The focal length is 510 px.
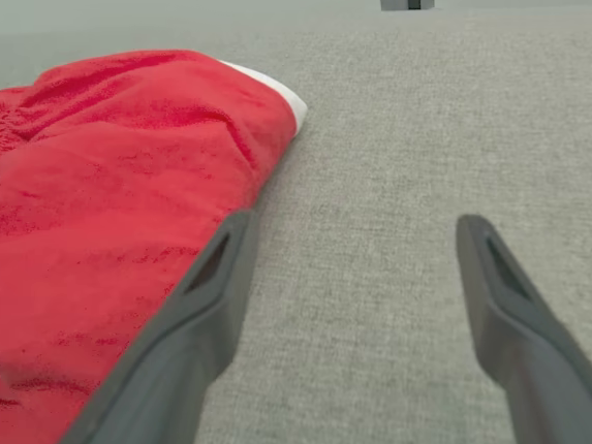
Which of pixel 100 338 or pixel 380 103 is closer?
pixel 100 338

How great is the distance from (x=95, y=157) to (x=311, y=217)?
0.077 meters

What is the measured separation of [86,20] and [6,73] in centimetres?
45.9

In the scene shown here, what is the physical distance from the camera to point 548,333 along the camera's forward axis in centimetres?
7.4

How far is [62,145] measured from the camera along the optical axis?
0.175m

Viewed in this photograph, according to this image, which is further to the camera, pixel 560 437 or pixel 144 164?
pixel 144 164

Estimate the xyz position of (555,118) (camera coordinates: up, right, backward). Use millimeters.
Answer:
(46, 115, -211)

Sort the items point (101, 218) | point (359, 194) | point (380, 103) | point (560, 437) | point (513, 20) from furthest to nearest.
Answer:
1. point (513, 20)
2. point (380, 103)
3. point (359, 194)
4. point (101, 218)
5. point (560, 437)

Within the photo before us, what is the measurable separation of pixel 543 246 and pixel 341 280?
70 mm

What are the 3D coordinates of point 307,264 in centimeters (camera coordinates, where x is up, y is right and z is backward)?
(-1.5, 0.4, -18.0)

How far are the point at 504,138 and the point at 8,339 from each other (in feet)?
0.617

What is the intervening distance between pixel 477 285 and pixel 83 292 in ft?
0.361

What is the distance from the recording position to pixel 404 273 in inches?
6.62

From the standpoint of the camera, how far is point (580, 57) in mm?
248

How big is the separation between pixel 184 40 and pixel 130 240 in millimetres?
254

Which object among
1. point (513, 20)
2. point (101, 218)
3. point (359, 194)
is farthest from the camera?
point (513, 20)

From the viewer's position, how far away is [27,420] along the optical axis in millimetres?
158

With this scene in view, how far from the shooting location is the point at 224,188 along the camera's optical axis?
17.9cm

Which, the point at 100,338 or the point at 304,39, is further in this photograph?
the point at 304,39

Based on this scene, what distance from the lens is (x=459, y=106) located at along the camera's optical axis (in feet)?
0.760

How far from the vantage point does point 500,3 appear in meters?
0.588

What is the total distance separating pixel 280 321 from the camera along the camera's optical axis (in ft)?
0.545

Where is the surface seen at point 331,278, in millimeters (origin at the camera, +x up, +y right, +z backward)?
(-19, 12, -173)
